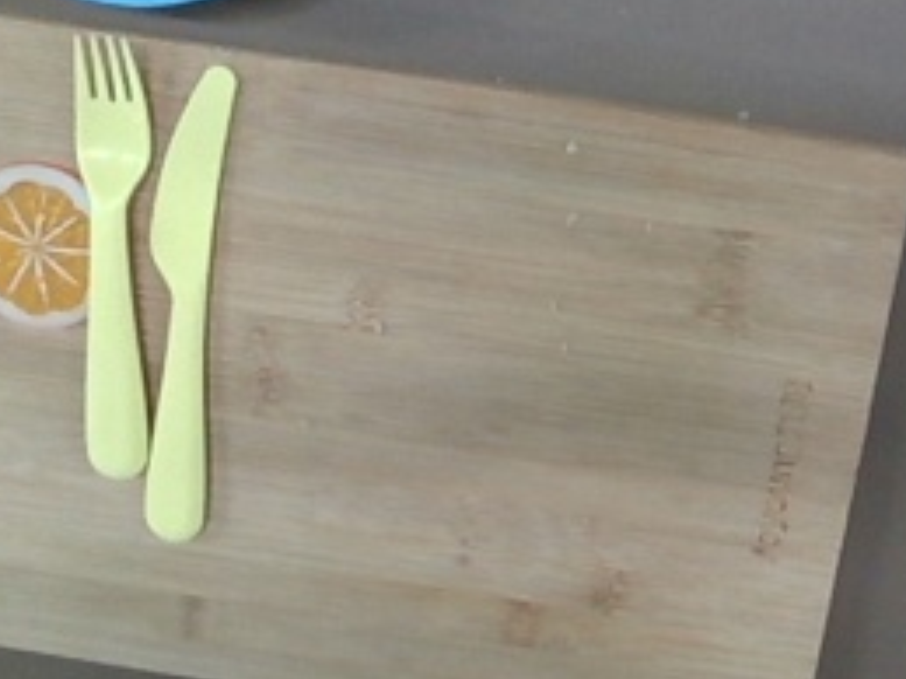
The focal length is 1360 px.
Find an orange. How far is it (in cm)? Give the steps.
Location: (29, 208)
Endpoints: (24, 166), (24, 323)
Apparent span = 323 − 166 = 157 px
Real span ≈ 5.6 cm
Distance from the camera = focal length × real span / apparent span = 1360 × 5.6 / 157 = 48.5 cm
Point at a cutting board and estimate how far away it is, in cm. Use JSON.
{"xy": [547, 348], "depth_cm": 47.2}
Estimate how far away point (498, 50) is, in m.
0.463
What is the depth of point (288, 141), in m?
0.459
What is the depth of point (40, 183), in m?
0.462
